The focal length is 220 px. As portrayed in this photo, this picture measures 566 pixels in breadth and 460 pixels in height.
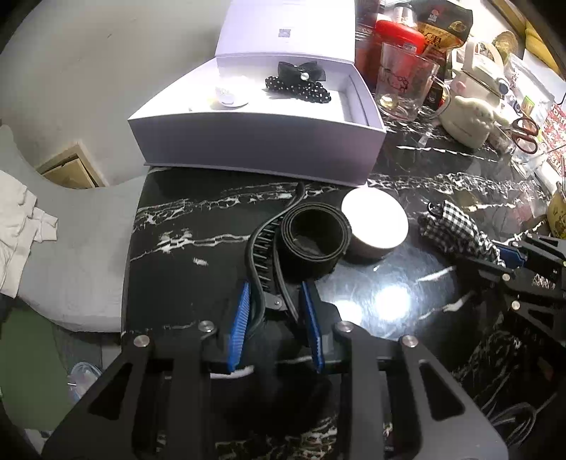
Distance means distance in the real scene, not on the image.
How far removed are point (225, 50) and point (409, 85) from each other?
0.947ft

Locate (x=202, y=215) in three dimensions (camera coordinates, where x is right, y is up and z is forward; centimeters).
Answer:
(-5.8, 0.9, 16.3)

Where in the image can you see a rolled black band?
[313, 235]

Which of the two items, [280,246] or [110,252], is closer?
[280,246]

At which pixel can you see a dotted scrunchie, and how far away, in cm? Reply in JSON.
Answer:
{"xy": [300, 88], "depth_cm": 25.9}

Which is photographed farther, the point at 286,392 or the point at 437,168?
the point at 437,168

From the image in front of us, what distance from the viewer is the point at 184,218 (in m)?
0.162

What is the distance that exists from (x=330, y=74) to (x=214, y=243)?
30.9 cm

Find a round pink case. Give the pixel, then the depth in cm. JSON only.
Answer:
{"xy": [375, 221], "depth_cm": 13.3}

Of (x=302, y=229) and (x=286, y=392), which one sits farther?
(x=302, y=229)

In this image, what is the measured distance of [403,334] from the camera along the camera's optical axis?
11.1 cm

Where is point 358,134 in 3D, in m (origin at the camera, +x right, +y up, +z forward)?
(0.059, 0.066, 0.138)

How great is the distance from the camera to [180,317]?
12.0 centimetres

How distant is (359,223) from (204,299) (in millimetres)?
110

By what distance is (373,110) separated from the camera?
161 mm

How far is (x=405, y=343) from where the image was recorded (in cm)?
6.2

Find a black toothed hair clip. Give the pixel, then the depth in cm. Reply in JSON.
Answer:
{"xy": [261, 248], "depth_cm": 13.1}

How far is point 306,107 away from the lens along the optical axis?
0.845 feet

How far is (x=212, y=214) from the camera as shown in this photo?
0.163 m

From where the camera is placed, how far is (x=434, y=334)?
10.8 centimetres

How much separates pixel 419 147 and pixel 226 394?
0.322 meters

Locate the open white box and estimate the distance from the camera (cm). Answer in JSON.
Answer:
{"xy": [258, 131], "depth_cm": 15.2}
